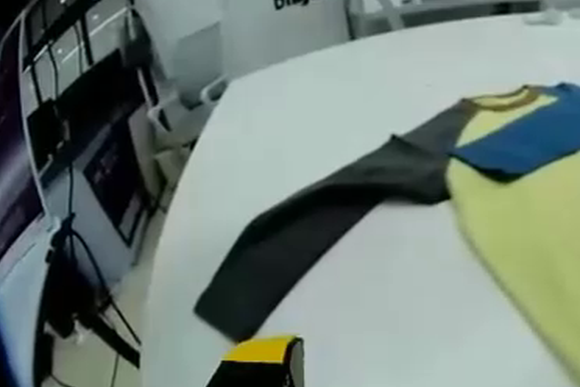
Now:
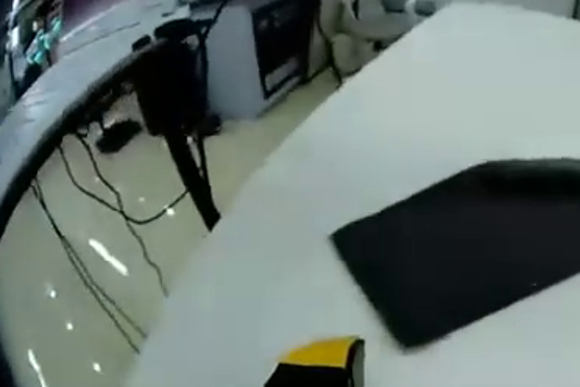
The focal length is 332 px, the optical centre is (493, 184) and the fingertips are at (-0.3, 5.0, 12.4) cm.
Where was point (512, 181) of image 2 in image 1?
[263, 225]
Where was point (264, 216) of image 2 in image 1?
[161, 321]
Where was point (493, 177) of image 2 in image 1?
[252, 228]
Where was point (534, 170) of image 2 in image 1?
[275, 209]
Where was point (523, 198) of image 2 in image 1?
[279, 231]
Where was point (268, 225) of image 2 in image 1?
[165, 324]
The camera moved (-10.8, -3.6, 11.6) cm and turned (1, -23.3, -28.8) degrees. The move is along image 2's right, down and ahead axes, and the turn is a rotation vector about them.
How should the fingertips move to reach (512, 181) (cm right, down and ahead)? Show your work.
Same point in image 1: (263, 225)
Lens distortion: too large to triangulate
Estimated depth ≈ 23.2 cm
Right of the camera = (x - centre x) * depth / focal length = (512 - 493) * 23.2 / 332 = 1.3 cm
Down from the camera = (y - centre y) * depth / focal length = (181 - 184) * 23.2 / 332 = -0.2 cm
Offset = (right, down, depth) - fingertips = (1.3, -0.2, 23.2) - (-0.3, 5.0, 12.4) = (1.6, -5.2, 10.8) cm
Between the fingers? no
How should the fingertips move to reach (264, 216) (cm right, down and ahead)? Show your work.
Same point in image 1: (161, 321)
Lens distortion: too large to triangulate
Estimated depth ≈ 18.4 cm
Right of the camera ≈ -15.5 cm
Down from the camera ≈ 2.1 cm
Offset = (right, down, depth) - fingertips = (-15.5, 2.1, 18.4) - (-0.3, 5.0, 12.4) = (-15.2, -2.9, 6.0) cm
Between the fingers? no
